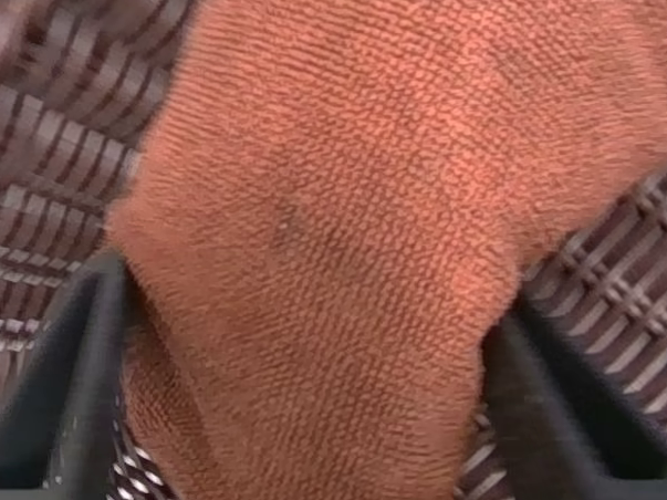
Prompt: Estimate, in the real 3D scene, the distance from point column 655, row 280 to point column 89, row 28. Use inches.
Response: 5.2

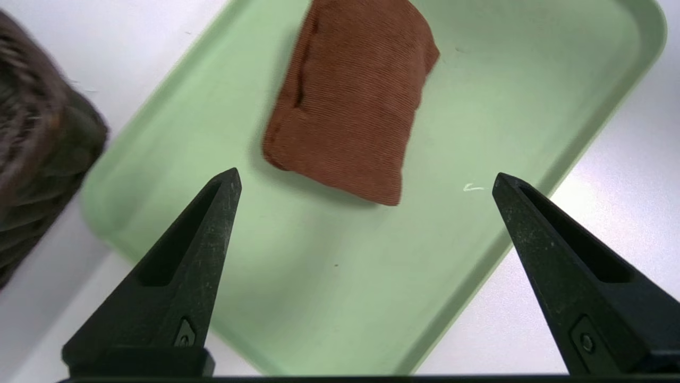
Prompt: Estimate, in the real 3D scene, the distance from point column 352, row 298 to point column 77, row 342. Use inches.
Response: 7.9

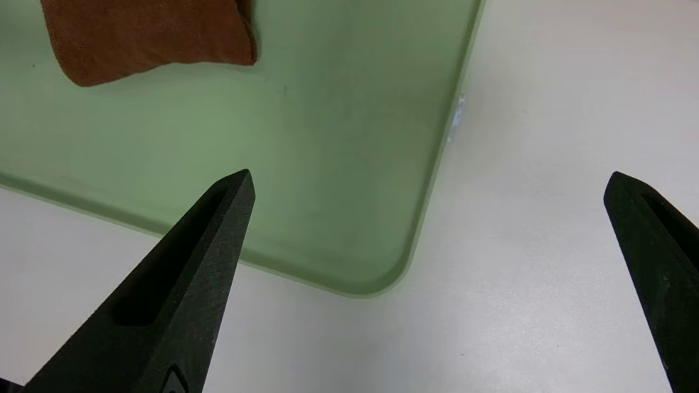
Prompt: Estimate, in the real 3D scene, the distance from point column 118, row 214 to point column 582, row 283. Use inches.
Response: 12.3

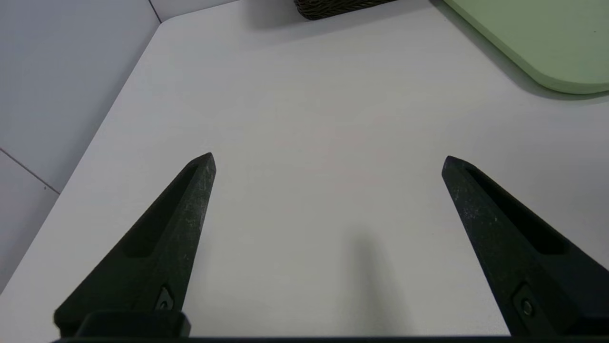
Prompt: Estimate, in the real 3D scene, the distance from point column 81, row 208 to point column 476, row 209. Use inches.
Response: 11.7

